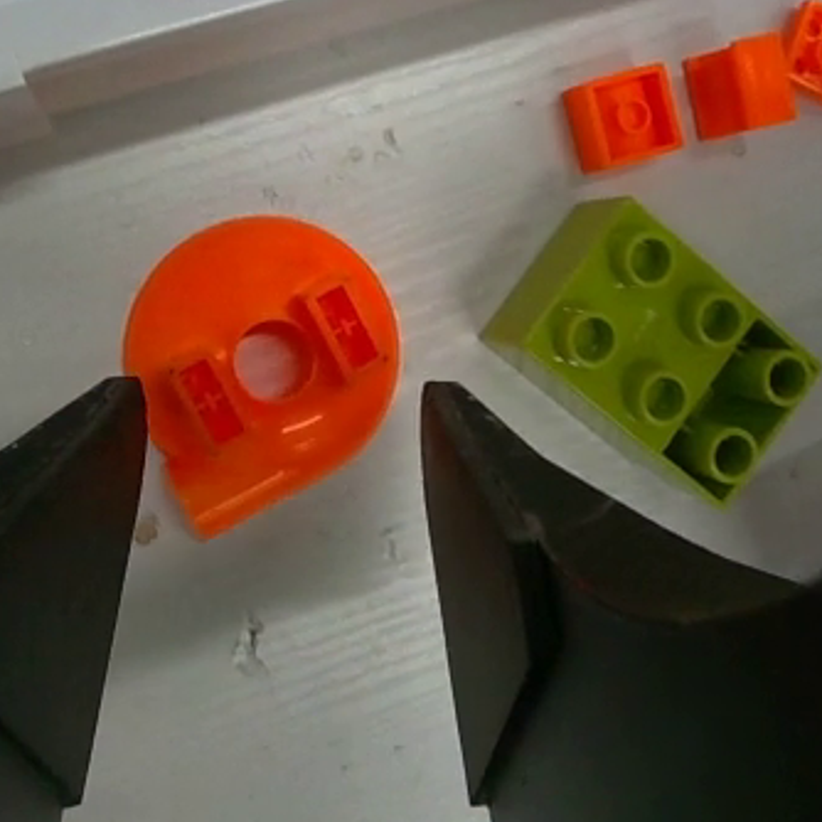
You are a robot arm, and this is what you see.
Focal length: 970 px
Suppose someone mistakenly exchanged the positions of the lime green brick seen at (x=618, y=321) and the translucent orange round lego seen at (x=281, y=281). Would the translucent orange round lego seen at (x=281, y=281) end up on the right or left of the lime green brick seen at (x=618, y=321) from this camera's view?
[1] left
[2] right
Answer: 2
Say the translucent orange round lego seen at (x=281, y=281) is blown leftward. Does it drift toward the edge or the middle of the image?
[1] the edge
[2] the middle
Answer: 1
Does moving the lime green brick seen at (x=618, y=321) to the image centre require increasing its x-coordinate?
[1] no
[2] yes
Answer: 1
